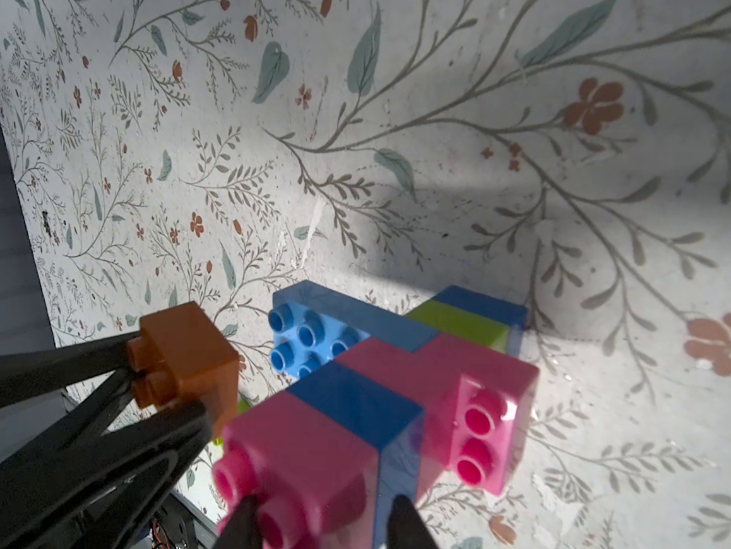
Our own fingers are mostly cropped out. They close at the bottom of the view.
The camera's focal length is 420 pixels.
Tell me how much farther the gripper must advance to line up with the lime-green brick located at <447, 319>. It's 6.7 cm.
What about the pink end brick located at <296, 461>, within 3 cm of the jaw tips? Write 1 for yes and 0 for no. 1
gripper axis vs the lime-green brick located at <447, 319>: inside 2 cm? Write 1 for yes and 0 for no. 0
